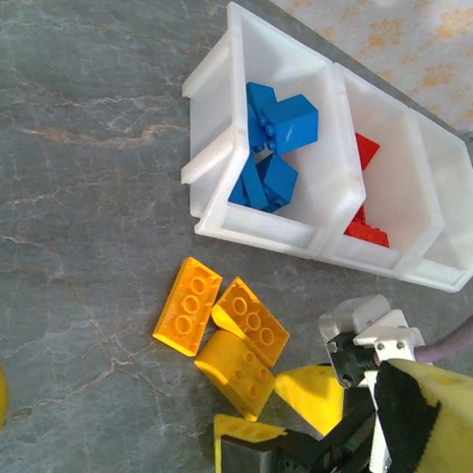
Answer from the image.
After rotating the picture a whole turn, is the red lego at (367, 147) on the right or left of the solid blue brick at (290, 120)?
Right.
After rotating the picture half a turn, is the red lego at (367, 147) on the right or left of the solid blue brick at (290, 120)?
Left.
